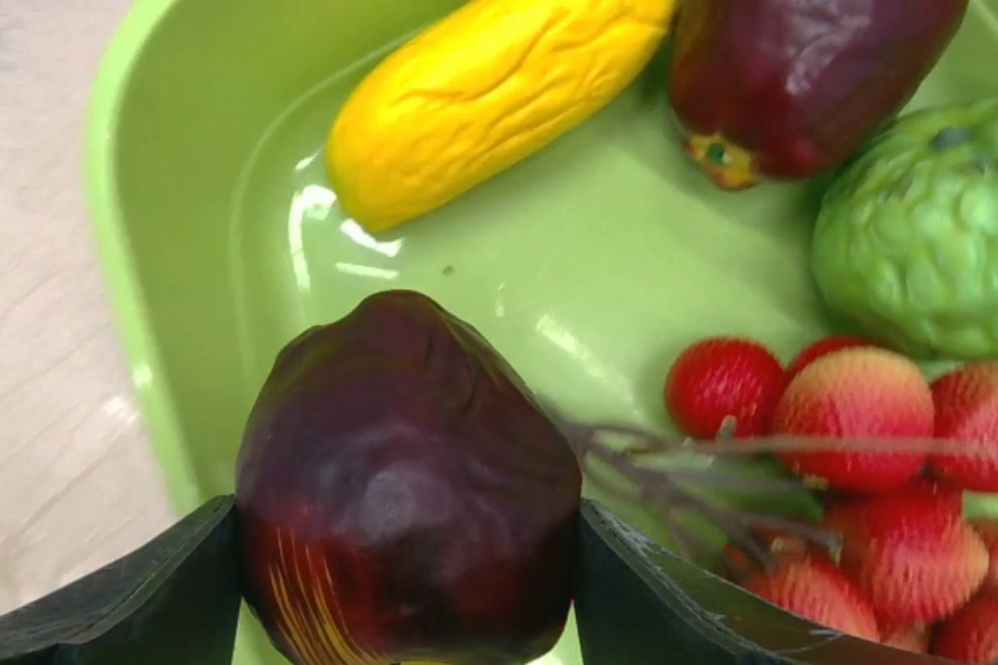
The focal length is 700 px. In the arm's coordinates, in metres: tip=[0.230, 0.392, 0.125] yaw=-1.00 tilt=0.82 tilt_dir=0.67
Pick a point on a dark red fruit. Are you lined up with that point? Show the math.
Dark red fruit: at (408, 470)
Spot straight below the gripper: (412, 522)
Offset right in the picture ≈ 0.003 m
Offset up in the picture ≈ 0.014 m
Picture right, in the arm's axes = (cos(yaw), sin(yaw)) = (cos(-1.00), sin(-1.00)) = (0.540, -0.841)
Picture up, in the arm's axes = (-sin(yaw), cos(yaw)) = (0.841, 0.540)
Move = offset right × picture right + offset up × picture up = 0.003 × (0.540, -0.841) + 0.014 × (0.841, 0.540) = (0.013, 0.005) m
New position = tip + move = (0.230, 0.392) + (0.013, 0.005) = (0.243, 0.397) m
Distance to move = √(0.013² + 0.005²) = 0.014 m
Lined up (within 0.02 m)? 0.014 < 0.02, so yes
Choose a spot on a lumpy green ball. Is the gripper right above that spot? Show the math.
Lumpy green ball: at (968, 219)
Spot straight below the gripper: (412, 522)
Offset right in the picture ≈ 0.134 m
Offset up in the picture ≈ 0.071 m
Picture right, in the arm's axes = (cos(yaw), sin(yaw)) = (cos(-1.00), sin(-1.00)) = (0.540, -0.841)
Picture up, in the arm's axes = (-sin(yaw), cos(yaw)) = (0.841, 0.540)
Move = offset right × picture right + offset up × picture up = 0.134 × (0.540, -0.841) + 0.071 × (0.841, 0.540) = (0.132, -0.074) m
New position = tip + move = (0.230, 0.392) + (0.132, -0.074) = (0.362, 0.318) m
Distance to move = √(0.132² + (-0.074)²) = 0.151 m
Lined up (within 0.02 m)? 0.151 ≥ 0.02, so no
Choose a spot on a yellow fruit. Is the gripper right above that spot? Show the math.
Yellow fruit: at (499, 97)
Spot straight below the gripper: (412, 522)
Offset right in the picture ≈ 0.019 m
Offset up in the picture ≈ 0.113 m
Picture right, in the arm's axes = (cos(yaw), sin(yaw)) = (cos(-1.00), sin(-1.00)) = (0.540, -0.841)
Picture up, in the arm's axes = (-sin(yaw), cos(yaw)) = (0.841, 0.540)
Move = offset right × picture right + offset up × picture up = 0.019 × (0.540, -0.841) + 0.113 × (0.841, 0.540) = (0.105, 0.045) m
New position = tip + move = (0.230, 0.392) + (0.105, 0.045) = (0.335, 0.437) m
Distance to move = √(0.105² + 0.045²) = 0.114 m
Lined up (within 0.02 m)? 0.114 ≥ 0.02, so no
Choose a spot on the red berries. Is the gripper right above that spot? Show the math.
Red berries: at (887, 470)
Spot straight below the gripper: (412, 522)
Offset right in the picture ≈ 0.121 m
Offset up in the picture ≈ 0.008 m
Picture right, in the arm's axes = (cos(yaw), sin(yaw)) = (cos(-1.00), sin(-1.00)) = (0.540, -0.841)
Picture up, in the arm's axes = (-sin(yaw), cos(yaw)) = (0.841, 0.540)
Move = offset right × picture right + offset up × picture up = 0.121 × (0.540, -0.841) + 0.008 × (0.841, 0.540) = (0.072, -0.097) m
New position = tip + move = (0.230, 0.392) + (0.072, -0.097) = (0.302, 0.295) m
Distance to move = √(0.072² + (-0.097)²) = 0.121 m
Lined up (within 0.02 m)? 0.121 ≥ 0.02, so no
